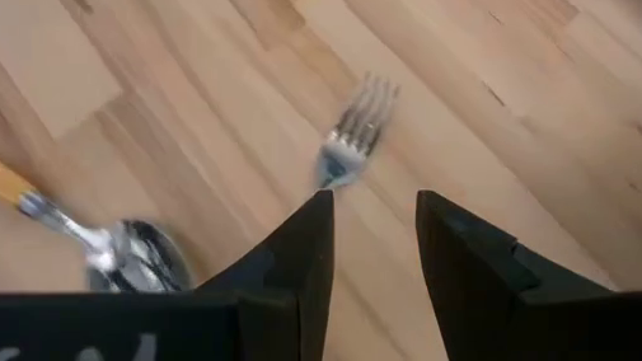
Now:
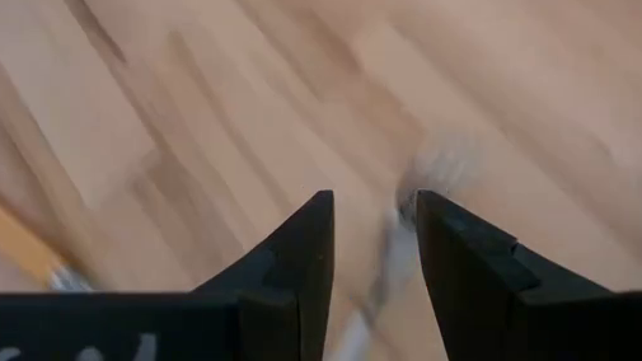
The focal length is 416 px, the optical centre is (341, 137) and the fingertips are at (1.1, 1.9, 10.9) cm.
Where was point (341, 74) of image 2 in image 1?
[285, 27]
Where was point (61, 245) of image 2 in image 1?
[28, 172]
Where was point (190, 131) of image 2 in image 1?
[152, 75]
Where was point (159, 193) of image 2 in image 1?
[124, 130]
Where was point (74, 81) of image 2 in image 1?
[37, 26]
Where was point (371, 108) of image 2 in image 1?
[312, 58]
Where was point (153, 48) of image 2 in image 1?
out of view
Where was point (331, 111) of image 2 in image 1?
[276, 58]
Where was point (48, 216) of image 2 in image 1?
[15, 147]
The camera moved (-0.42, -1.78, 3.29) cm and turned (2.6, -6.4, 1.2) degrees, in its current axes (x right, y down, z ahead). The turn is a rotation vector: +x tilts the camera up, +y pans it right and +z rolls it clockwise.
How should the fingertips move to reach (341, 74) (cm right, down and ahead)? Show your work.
Match in image 1: (285, 27)
Lens distortion: small
With the camera's turn undone = (285, 27) rotated by (-2.6, 6.4, -1.2) degrees = (330, 49)
Parallax in y = 49 - 74 = -25 px
Pixels from centre = 49 - 137 = -88 px
Depth = (focal length * move down - pixels from centre * move ahead) / parallax = (416 * (-1.78) - (-88) * 3.29) / (-25) = (-740.48 - (-289.52)) / (-25) = -450.96 / (-25) = 18.0 cm
Right of the camera = (x - centre x) * depth / focal length = (341 - 341) * 18.0 / 416 = 0.0 cm
Down from the camera = (y - centre y) * depth / focal length = (74 - 137) * 18.0 / 416 = -2.7 cm
Offset = (right, down, depth) - fingertips = (0.0, -2.7, 18.0) - (1.1, 1.9, 10.9) = (-1.1, -4.6, 7.1) cm
Would closing now pinch that exact spot? no
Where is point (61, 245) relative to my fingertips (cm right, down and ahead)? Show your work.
Match in image 1: (28, 172)
Lens distortion: small
With the camera's turn undone = (28, 172) rotated by (-2.6, 6.4, -1.2) degrees = (95, 194)
Parallax in y = 194 - 245 = -51 px
Pixels from centre = 194 - 137 = 57 px
Depth = (focal length * move down - pixels from centre * move ahead) / parallax = (416 * (-1.78) - 57 * 3.29) / (-51) = (-740.48 - 187.53) / (-51) = -928.01 / (-51) = 18.2 cm
Right of the camera: about -12.4 cm
Down from the camera: about 4.8 cm
Offset = (right, down, depth) - fingertips = (-12.4, 4.8, 18.2) - (1.1, 1.9, 10.9) = (-13.5, 2.9, 7.3) cm
Would closing now pinch that exact spot? no
